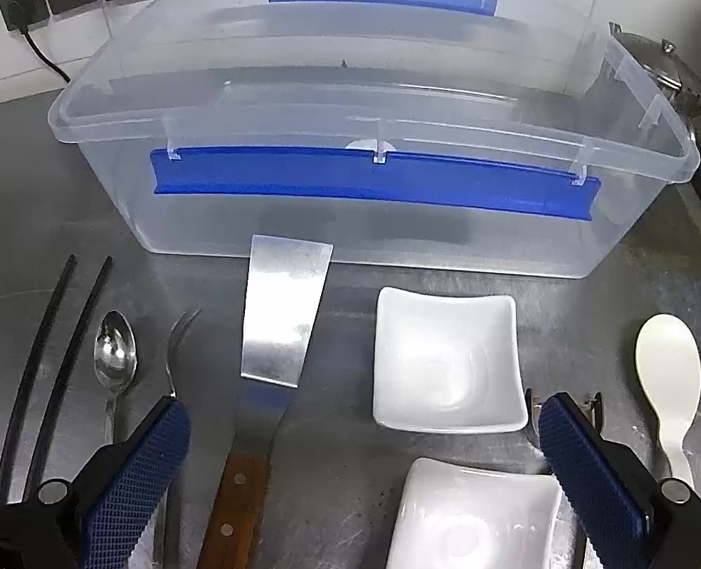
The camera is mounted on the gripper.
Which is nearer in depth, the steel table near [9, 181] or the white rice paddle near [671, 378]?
The white rice paddle.
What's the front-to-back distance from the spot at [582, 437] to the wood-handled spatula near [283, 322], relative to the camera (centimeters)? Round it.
17 centimetres.
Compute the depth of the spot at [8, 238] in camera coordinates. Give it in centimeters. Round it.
27 centimetres.
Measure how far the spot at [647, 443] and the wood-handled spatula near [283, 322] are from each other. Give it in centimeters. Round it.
26 centimetres.
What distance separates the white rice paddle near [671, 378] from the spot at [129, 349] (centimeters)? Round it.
37 centimetres.
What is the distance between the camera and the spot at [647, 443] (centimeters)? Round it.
23 centimetres.
